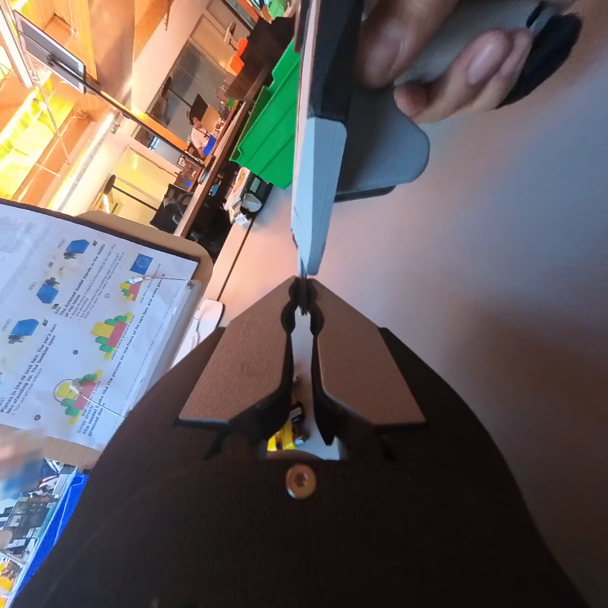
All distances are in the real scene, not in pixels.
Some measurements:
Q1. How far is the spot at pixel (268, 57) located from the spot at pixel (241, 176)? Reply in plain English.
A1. 348.2 cm or so.

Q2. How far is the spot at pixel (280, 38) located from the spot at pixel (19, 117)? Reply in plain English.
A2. 422.9 cm or so.

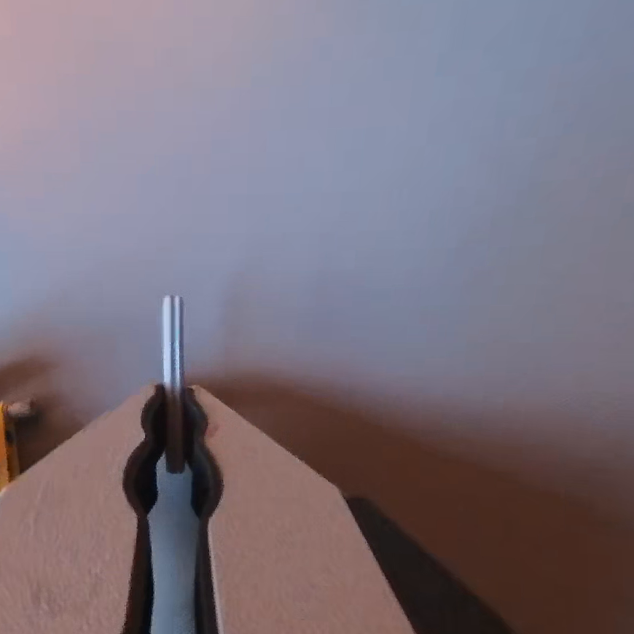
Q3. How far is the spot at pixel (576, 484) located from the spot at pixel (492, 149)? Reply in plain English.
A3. 8.3 cm or so.

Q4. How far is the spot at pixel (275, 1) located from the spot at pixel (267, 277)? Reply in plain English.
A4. 8.9 cm or so.

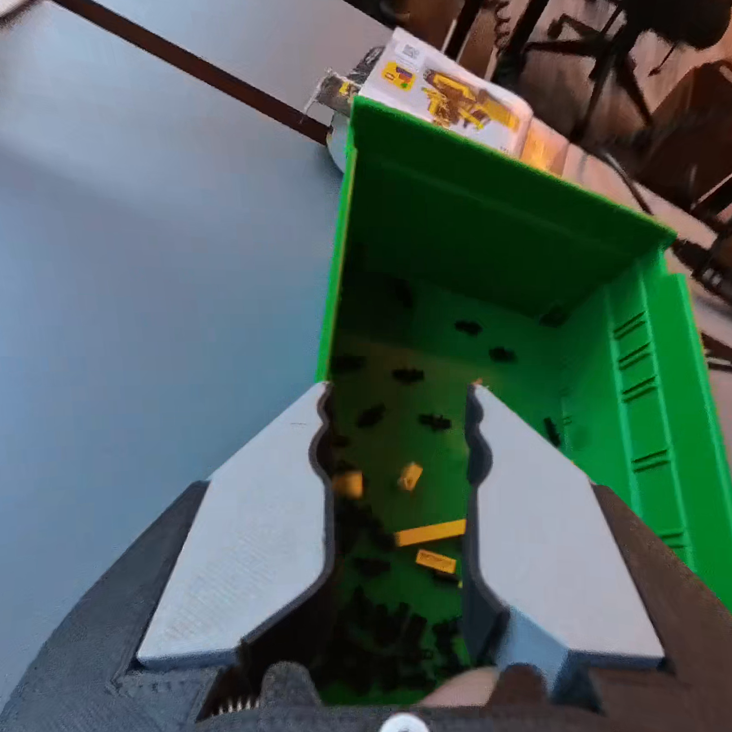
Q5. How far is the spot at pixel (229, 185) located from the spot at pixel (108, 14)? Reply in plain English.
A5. 14.8 cm or so.

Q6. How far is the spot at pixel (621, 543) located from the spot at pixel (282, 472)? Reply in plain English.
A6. 6.7 cm or so.

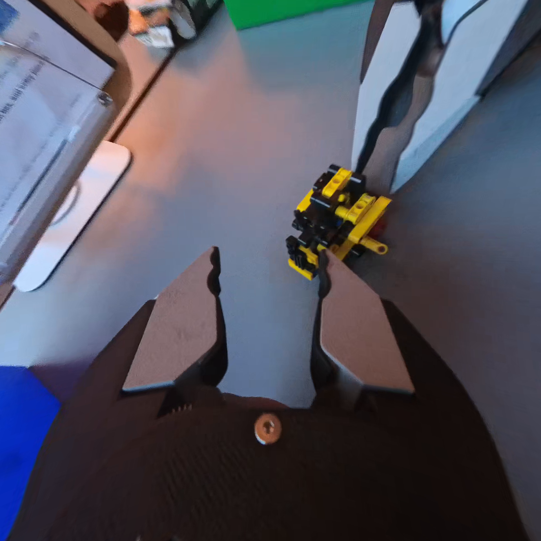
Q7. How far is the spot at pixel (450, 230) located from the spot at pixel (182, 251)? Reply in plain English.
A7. 23.9 cm or so.

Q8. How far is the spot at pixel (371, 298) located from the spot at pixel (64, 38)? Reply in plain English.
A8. 36.0 cm or so.

